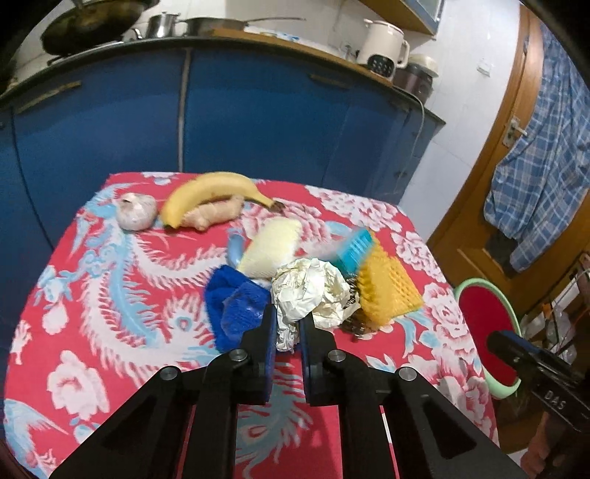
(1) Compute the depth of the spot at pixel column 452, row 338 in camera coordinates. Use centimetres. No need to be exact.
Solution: about 22 cm
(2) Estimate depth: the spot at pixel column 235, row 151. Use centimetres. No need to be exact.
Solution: about 50 cm
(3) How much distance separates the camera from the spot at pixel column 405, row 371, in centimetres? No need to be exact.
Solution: about 6 cm
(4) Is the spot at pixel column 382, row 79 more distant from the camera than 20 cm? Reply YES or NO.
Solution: YES
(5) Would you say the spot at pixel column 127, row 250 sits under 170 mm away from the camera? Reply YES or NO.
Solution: NO
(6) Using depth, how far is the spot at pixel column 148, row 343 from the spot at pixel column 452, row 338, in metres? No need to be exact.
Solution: about 0.33 m
